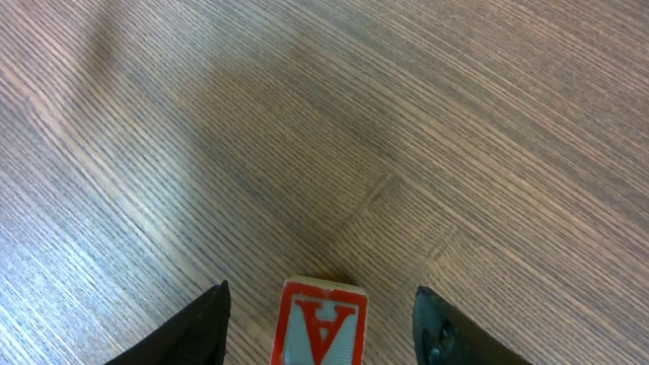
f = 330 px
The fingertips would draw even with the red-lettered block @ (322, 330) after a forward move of 0.7 cm.
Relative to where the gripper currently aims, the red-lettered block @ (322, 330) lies 0.1 cm right and 1.9 cm down.
